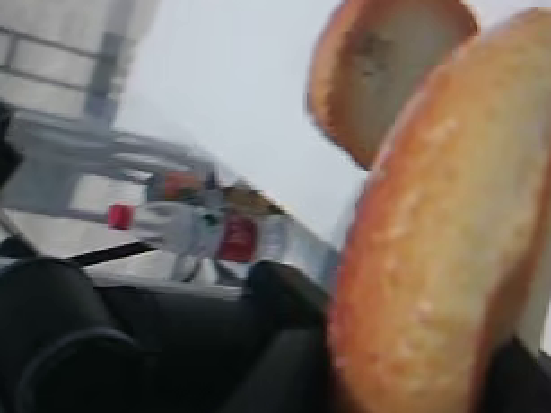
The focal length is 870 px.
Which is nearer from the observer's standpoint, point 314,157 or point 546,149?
point 546,149

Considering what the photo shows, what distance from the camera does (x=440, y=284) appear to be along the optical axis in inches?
3.86

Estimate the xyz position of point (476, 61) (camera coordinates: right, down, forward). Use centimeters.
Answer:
(2.6, -1.9, 11.2)

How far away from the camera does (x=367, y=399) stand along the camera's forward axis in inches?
4.04

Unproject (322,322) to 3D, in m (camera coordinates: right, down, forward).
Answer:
(0.026, 0.065, 0.490)

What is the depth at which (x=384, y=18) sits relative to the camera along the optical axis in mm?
389

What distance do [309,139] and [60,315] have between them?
19.7 centimetres

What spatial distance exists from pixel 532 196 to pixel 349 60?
0.292 m

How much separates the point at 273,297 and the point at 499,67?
43.0 cm

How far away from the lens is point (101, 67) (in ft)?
9.316

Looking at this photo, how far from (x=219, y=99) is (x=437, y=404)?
1.882ft

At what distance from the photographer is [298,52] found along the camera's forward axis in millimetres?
587

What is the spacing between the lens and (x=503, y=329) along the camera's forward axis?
105 millimetres

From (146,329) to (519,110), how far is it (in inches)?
14.93

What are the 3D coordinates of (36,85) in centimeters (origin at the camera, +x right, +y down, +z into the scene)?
(-76.1, -39.2, 299.3)

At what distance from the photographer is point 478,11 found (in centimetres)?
45.2

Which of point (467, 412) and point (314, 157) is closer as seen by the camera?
point (467, 412)

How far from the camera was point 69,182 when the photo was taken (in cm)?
125.7

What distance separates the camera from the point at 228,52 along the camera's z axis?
2.167 ft
